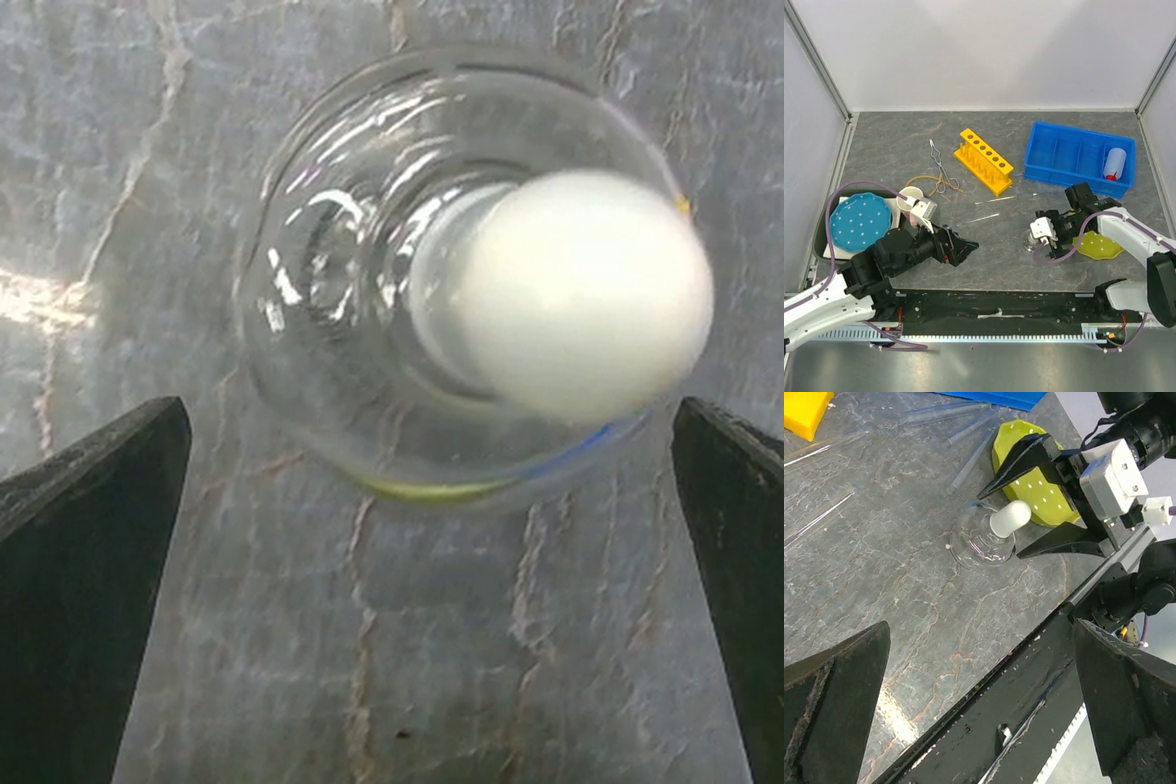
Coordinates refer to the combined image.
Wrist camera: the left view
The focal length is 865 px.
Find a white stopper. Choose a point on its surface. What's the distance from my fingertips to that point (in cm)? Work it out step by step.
Where the fingertips would meet: pixel (428, 430), depth: about 14.9 cm
White stopper: pixel (571, 297), depth: about 8.2 cm
Forward = object depth - fingertip depth = 8.2 - 14.9 = -6.7 cm
Right of the fingertips: about 1.5 cm
Down from the fingertips: about -2.2 cm
Distance = sqrt(forward^2 + right^2 + down^2) = sqrt((-6.7)^2 + 1.5^2 + (-2.2)^2) = 7.2 cm
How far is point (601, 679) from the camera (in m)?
0.20
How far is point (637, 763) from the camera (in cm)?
20.9
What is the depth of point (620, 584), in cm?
20.3
